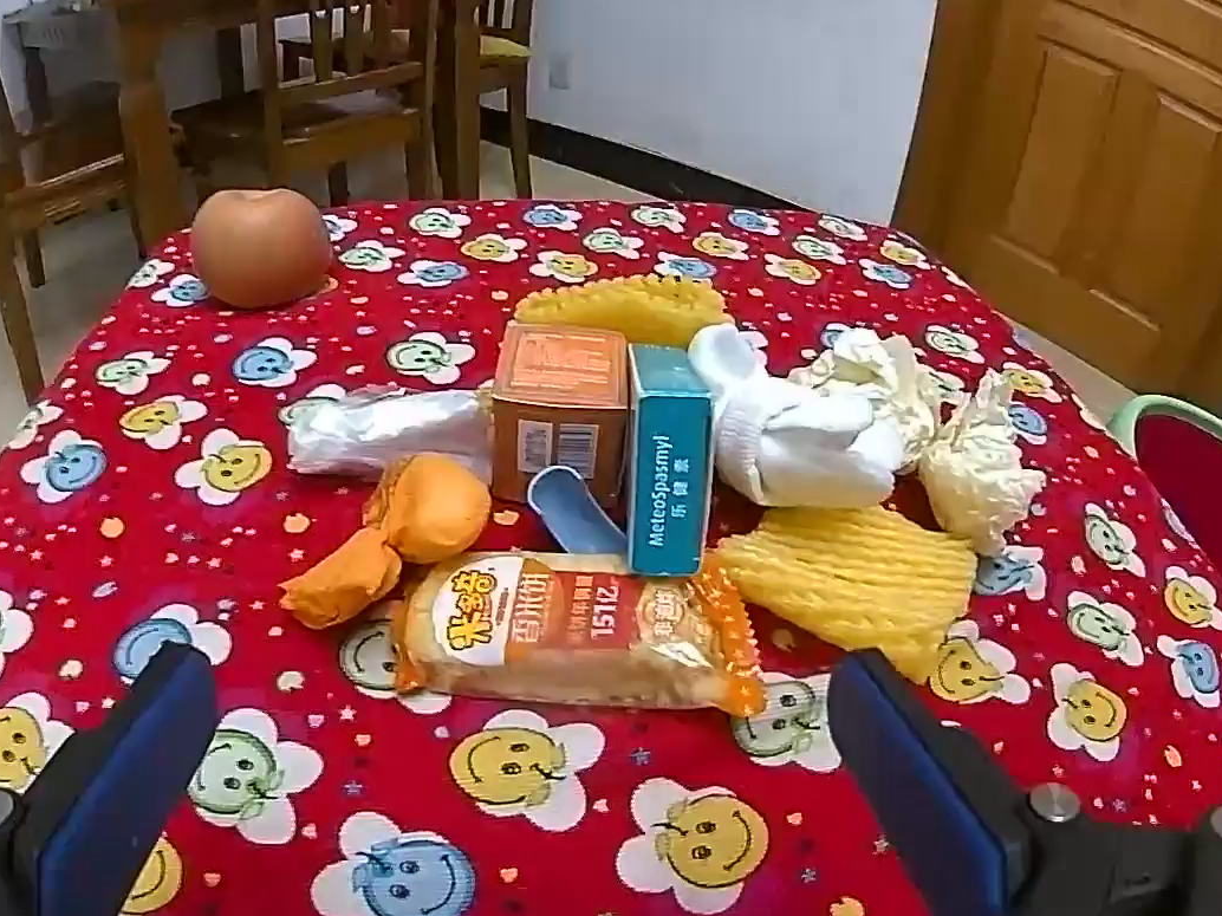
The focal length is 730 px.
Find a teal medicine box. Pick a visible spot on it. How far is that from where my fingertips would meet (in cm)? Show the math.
Where the fingertips would meet: pixel (527, 632), depth: about 13.1 cm
Teal medicine box: pixel (670, 430), depth: about 17.7 cm
Forward = object depth - fingertip depth = 17.7 - 13.1 = 4.6 cm
Right of the fingertips: about 3.5 cm
Down from the fingertips: about -3.8 cm
Straight-line distance = sqrt(forward^2 + right^2 + down^2) = sqrt(4.6^2 + 3.5^2 + (-3.8)^2) = 6.9 cm
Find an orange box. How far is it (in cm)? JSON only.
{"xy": [559, 398], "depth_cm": 23.1}
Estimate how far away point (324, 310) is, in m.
0.358
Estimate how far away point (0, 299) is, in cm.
105.4
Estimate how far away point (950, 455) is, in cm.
23.1
